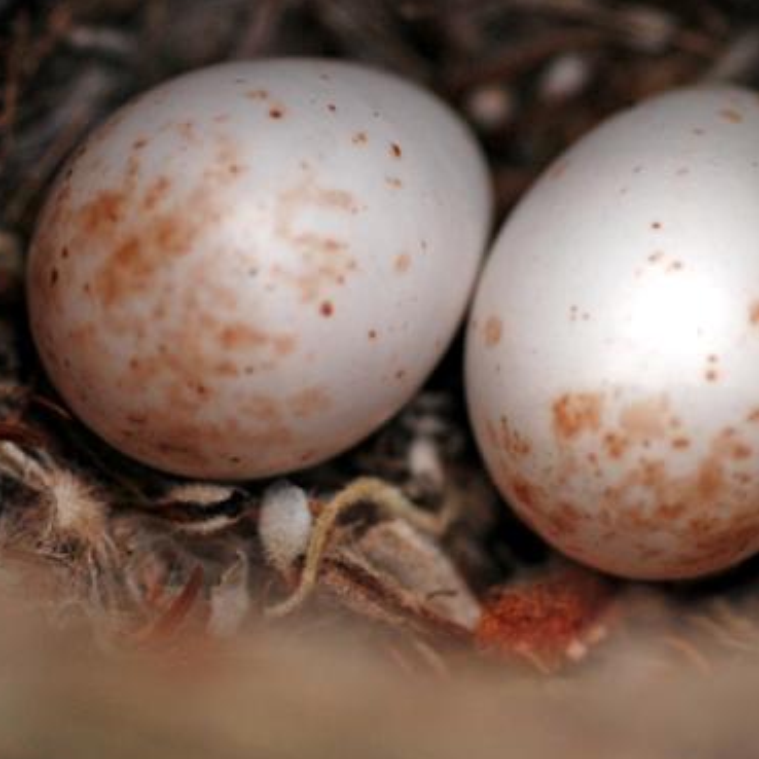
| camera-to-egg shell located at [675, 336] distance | 0.069 meters |
